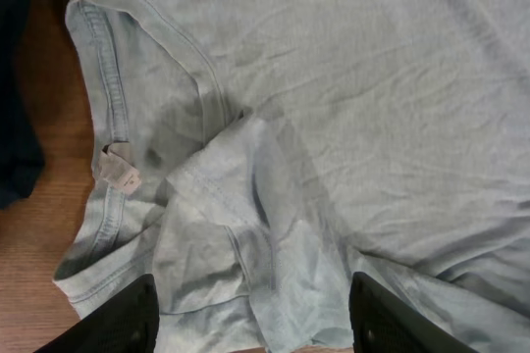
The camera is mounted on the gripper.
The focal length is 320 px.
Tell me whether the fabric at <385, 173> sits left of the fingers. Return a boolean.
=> False
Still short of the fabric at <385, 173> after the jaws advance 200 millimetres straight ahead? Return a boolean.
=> False
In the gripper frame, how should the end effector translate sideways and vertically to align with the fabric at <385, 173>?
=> 99 millimetres to the right, 32 millimetres down
